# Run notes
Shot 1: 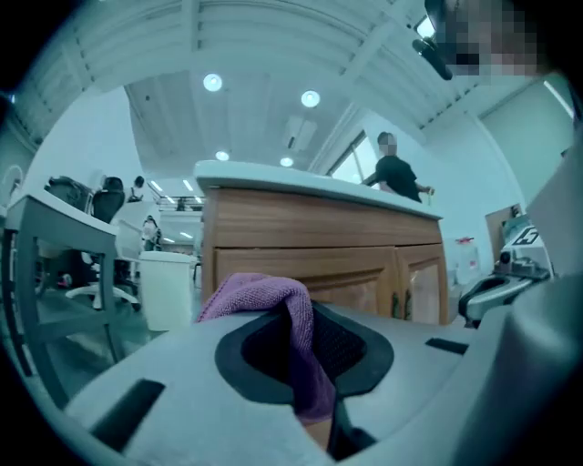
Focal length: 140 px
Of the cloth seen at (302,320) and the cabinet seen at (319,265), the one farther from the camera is the cabinet.
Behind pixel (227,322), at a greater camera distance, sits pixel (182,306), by 499 millimeters.
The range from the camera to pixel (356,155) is 4211 millimeters.
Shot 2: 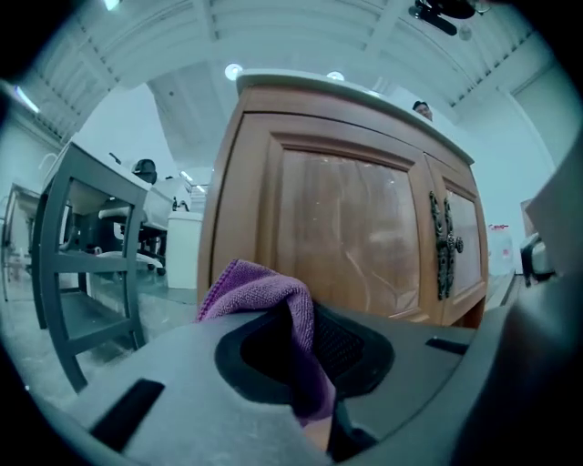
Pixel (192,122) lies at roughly 4193 millimeters from the camera.
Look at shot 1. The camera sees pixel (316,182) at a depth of 173 millimeters.
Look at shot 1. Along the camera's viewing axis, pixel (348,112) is 3368 millimeters out.
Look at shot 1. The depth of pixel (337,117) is 3810 millimeters.
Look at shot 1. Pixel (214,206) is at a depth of 141 millimeters.
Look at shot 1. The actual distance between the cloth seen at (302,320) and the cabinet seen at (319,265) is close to 89 millimeters.
